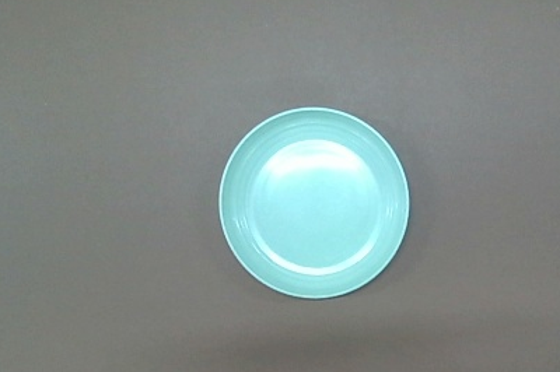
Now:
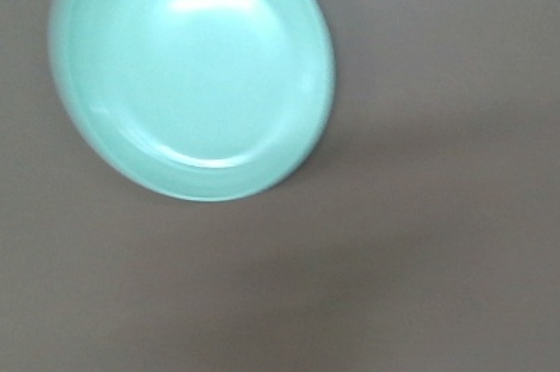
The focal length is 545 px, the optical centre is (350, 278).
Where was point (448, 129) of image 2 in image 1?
[487, 264]
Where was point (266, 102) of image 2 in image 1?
[357, 232]
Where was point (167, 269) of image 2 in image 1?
[258, 351]
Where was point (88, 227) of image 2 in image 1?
[205, 310]
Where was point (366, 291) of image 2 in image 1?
out of view
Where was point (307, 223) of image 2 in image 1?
[373, 324]
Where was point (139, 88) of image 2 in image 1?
[268, 213]
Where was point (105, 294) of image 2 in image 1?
[204, 367]
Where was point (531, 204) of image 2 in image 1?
[547, 327]
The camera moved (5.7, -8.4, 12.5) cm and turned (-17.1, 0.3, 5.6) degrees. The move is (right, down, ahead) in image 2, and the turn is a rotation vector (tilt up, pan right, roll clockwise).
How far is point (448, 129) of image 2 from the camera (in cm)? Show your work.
In image 1: (487, 264)
Lens distortion: small
Without the rotation = (487, 264) rotated by (17.1, -0.3, -5.6) degrees = (481, 81)
Disparity in y = 81 - 129 = -48 px
Pixels from centre = 81 - 278 = -197 px
Depth = (focal length * move down - pixels from centre * move ahead) / disparity = (545 * (-8.4) - (-197) * 12.5) / (-48) = (-4578 - (-2462.5)) / (-48) = -2115.5 / (-48) = 44.1 cm
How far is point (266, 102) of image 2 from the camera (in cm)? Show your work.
In image 1: (357, 232)
Lens distortion: small
Without the rotation = (357, 232) rotated by (17.1, -0.3, -5.6) degrees = (341, 59)
Disparity in x = 341 - 266 = 75 px
Pixels from centre = 341 - 350 = -9 px
Depth = (focal length * move right - pixels from centre * move ahead) / disparity = (545 * 5.7 - (-9) * 12.5) / 75 = (3106.5 - (-112.5)) / 75 = 3219 / 75 = 42.9 cm
